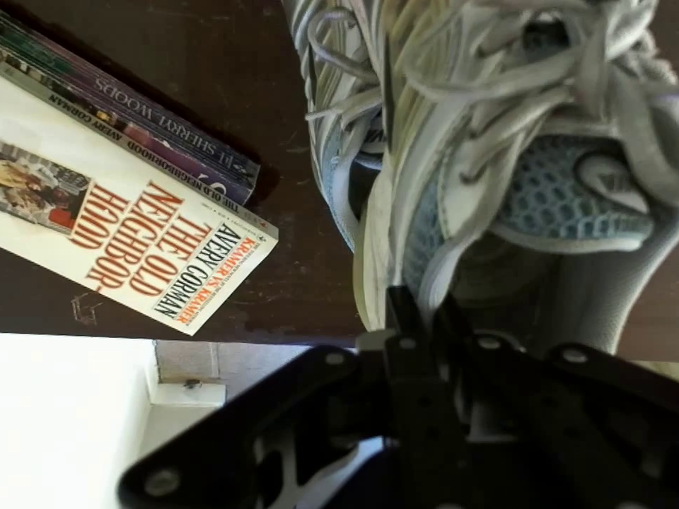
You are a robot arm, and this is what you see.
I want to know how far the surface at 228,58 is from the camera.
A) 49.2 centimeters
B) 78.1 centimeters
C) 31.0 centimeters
C
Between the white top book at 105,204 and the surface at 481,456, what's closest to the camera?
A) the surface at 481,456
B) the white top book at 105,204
A
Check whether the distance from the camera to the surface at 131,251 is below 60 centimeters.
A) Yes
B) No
A
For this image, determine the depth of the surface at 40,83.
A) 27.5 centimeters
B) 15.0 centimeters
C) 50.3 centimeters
A
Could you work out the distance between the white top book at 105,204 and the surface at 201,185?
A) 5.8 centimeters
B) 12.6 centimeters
A
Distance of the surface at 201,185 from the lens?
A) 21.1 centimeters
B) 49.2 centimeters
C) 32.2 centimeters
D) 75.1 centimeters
C
